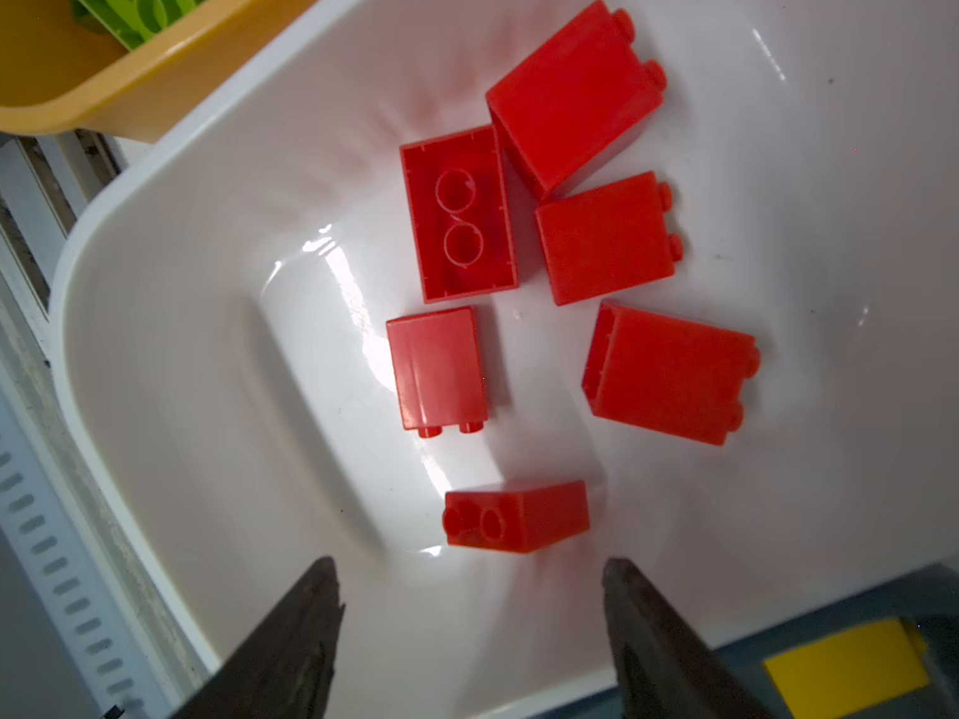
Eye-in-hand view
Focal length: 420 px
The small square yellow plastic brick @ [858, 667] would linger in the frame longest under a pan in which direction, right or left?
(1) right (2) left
(1) right
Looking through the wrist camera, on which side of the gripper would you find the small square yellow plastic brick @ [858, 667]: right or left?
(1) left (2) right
(2) right
